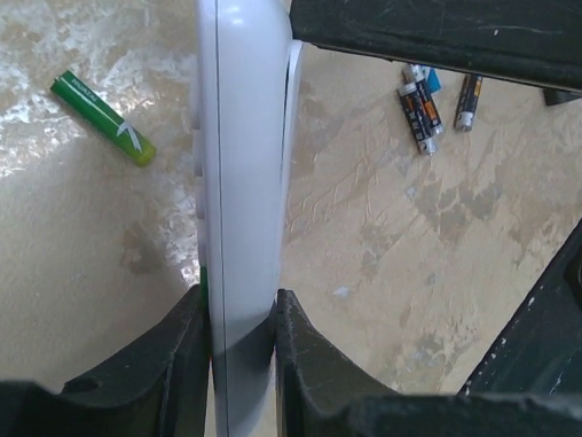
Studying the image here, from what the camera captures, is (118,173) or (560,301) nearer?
(118,173)

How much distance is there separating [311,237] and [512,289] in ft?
0.580

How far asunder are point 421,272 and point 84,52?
8.17 inches

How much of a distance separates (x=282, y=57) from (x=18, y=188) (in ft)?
0.388

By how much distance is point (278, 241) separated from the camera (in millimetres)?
110

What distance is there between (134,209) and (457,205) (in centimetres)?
20.1

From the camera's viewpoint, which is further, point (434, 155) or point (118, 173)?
point (434, 155)

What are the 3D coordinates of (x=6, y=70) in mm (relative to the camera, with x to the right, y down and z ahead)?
(-101, -53, 153)

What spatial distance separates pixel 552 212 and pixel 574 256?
0.129 ft

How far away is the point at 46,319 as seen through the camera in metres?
0.156

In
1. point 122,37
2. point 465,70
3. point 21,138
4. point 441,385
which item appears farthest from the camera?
point 441,385

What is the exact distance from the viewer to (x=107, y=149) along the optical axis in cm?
17.1

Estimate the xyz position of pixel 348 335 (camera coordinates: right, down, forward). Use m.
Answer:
(0.030, 0.061, 0.233)

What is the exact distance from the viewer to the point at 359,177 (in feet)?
0.795

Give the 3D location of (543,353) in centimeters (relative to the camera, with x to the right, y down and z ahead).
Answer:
(18.0, 9.7, 32.4)

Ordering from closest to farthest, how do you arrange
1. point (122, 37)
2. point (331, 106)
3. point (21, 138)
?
point (21, 138) → point (122, 37) → point (331, 106)

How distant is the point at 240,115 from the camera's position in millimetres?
88

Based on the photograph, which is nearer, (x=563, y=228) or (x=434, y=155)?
(x=434, y=155)

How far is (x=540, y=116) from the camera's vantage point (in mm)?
347

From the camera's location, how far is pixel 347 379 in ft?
0.253

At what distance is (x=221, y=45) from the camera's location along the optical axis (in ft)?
0.266

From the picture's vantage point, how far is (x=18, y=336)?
0.496ft

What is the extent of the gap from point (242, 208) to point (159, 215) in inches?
3.69
